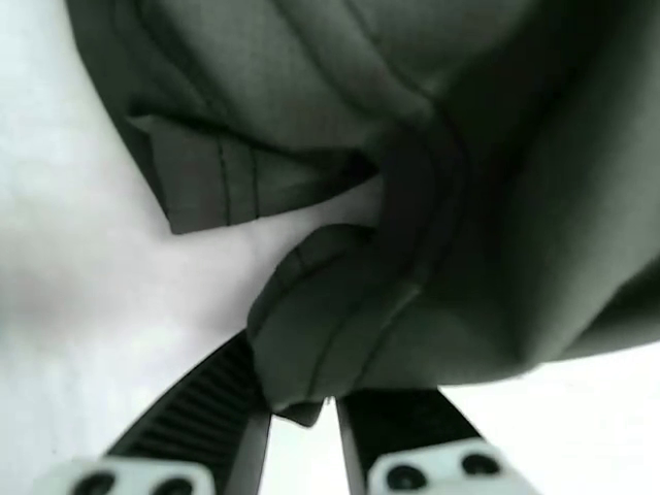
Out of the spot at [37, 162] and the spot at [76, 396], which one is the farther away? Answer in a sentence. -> Depth comparison of the spot at [37, 162] and the spot at [76, 396]: the farther is the spot at [76, 396].
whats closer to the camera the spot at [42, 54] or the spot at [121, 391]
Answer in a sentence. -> Checking the spot at [42, 54] against the spot at [121, 391], the one with less depth is the spot at [42, 54].
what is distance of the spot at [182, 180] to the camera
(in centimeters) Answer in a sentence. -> In camera coordinates, the spot at [182, 180] has a depth of 10.1 centimetres.
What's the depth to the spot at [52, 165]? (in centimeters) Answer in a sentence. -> The picture puts the spot at [52, 165] at a depth of 10.6 centimetres.
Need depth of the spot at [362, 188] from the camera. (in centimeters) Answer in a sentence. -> The spot at [362, 188] is at a depth of 10.5 centimetres.
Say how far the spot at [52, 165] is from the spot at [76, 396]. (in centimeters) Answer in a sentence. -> The 3D distance between the spot at [52, 165] and the spot at [76, 396] comes to 6.5 centimetres.
